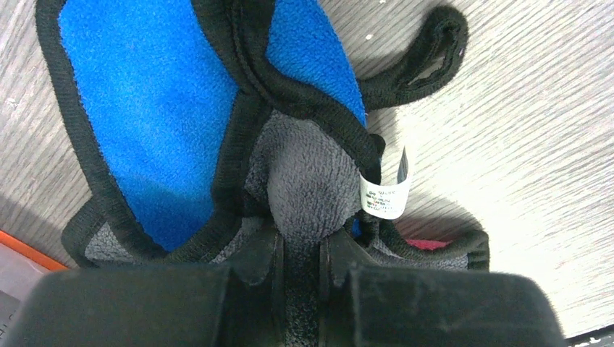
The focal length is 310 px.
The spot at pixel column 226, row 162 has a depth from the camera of 12 cm.
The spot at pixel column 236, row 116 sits 11 cm from the camera.
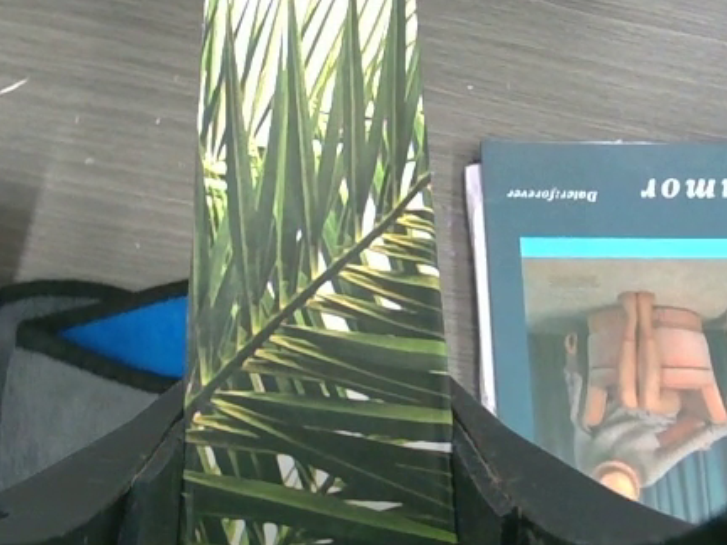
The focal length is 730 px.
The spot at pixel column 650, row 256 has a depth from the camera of 37 cm.
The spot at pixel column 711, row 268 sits 37 cm from the camera.
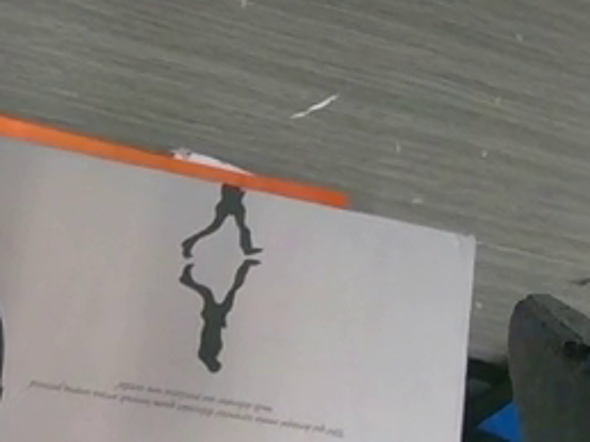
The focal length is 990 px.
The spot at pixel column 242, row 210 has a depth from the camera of 30 cm.
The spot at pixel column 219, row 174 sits 38 cm from the camera.
